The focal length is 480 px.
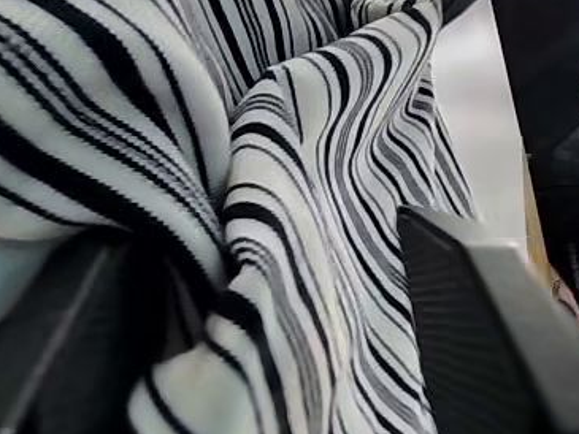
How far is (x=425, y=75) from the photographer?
0.487 feet

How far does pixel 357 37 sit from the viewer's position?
123mm

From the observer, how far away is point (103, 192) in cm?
7.2

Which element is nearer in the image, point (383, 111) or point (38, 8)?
point (38, 8)

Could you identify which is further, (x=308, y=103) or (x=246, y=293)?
(x=308, y=103)

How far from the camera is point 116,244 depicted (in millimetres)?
71

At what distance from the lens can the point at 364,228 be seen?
0.130 metres

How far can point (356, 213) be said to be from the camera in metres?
0.127

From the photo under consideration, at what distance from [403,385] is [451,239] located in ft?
0.233

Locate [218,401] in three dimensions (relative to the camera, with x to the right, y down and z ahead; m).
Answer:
(-0.009, 0.025, 0.066)

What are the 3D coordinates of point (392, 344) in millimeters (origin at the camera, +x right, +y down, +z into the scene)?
(28, 35, 133)

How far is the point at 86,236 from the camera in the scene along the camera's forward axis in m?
0.073

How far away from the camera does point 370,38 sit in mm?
124

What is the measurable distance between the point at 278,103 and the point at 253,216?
0.031 metres

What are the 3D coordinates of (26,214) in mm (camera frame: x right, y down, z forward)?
(-38, 0, 69)

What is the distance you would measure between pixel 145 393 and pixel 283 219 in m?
0.034

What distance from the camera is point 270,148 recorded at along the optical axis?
92 mm

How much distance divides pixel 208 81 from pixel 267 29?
0.044 m

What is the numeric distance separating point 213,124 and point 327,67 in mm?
39

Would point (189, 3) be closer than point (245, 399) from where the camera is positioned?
No

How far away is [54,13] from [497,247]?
0.074 m
